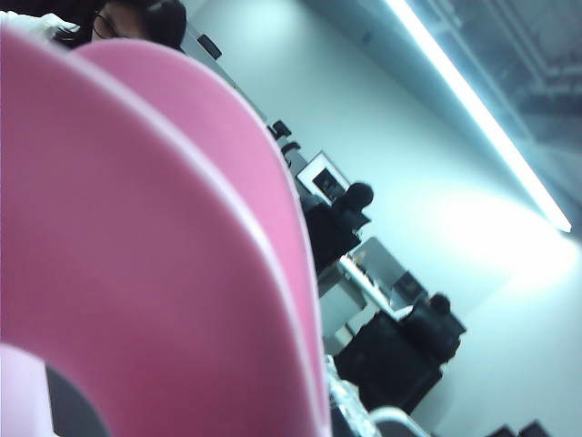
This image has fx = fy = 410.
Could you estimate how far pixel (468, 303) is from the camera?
15.9 feet

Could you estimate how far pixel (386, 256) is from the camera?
16.3 feet

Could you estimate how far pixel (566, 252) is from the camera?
15.2 feet

